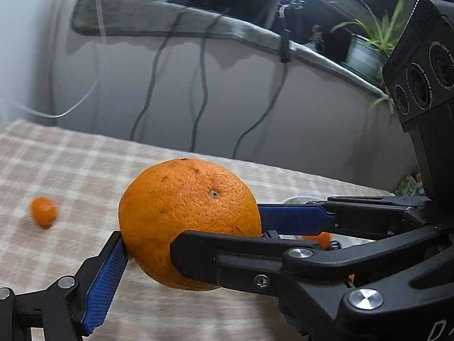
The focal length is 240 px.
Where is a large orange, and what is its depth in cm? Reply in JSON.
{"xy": [188, 220], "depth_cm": 9.5}
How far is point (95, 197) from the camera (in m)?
0.24
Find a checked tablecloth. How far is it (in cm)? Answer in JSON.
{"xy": [5, 244], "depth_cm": 16.1}
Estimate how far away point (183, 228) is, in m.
0.09
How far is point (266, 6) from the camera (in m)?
0.98
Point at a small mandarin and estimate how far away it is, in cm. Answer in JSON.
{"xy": [44, 211], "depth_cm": 18.6}
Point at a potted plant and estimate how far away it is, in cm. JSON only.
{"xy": [370, 45], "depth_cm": 44.5}
